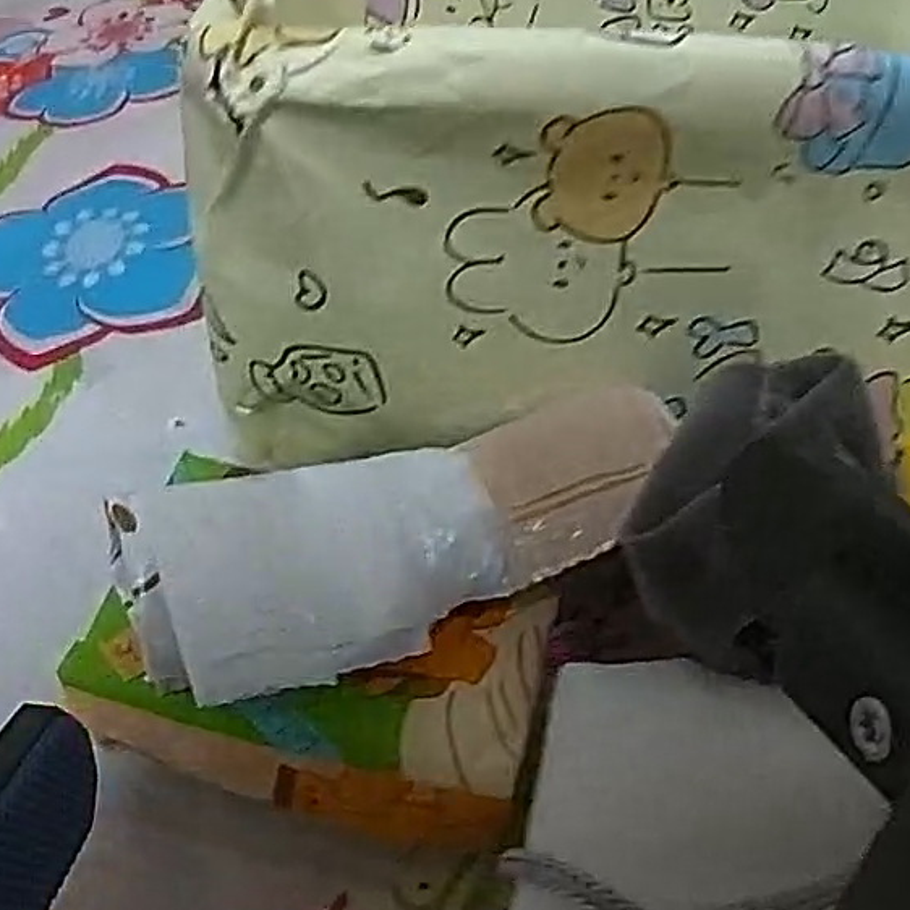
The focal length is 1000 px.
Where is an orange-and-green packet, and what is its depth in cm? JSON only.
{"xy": [323, 713], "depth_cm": 13.9}
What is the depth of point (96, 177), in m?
0.30
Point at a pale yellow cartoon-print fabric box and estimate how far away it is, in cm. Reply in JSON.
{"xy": [646, 211], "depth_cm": 15.0}
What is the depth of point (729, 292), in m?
0.16
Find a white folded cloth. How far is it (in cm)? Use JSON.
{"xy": [646, 858], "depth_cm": 11.9}
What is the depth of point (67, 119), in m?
0.32
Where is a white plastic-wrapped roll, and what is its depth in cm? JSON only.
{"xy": [306, 567], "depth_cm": 14.0}
